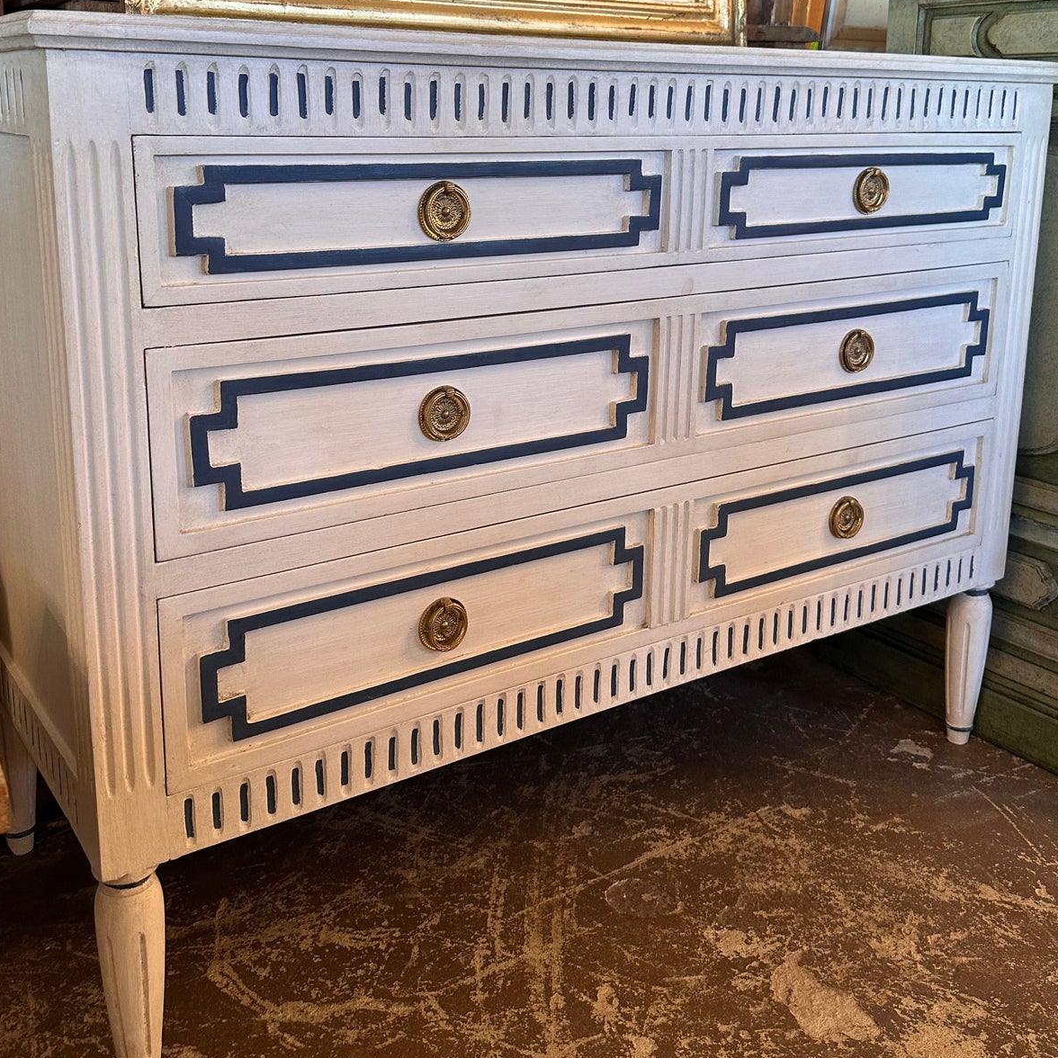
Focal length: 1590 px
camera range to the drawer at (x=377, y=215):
5 ft
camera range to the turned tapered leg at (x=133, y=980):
5 ft
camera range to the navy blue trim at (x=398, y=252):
5 ft
